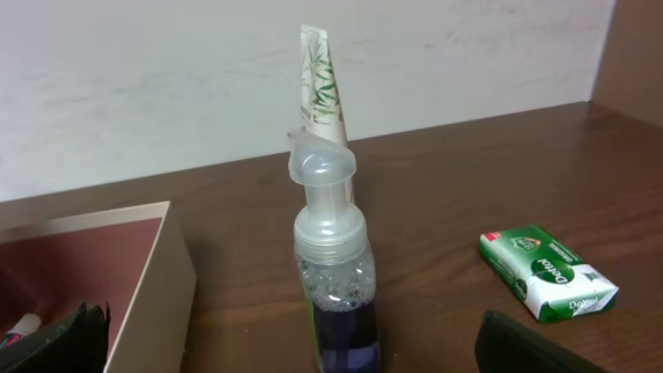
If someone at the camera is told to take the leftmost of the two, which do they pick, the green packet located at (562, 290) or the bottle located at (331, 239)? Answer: The bottle.
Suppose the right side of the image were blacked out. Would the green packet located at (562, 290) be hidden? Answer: Yes.
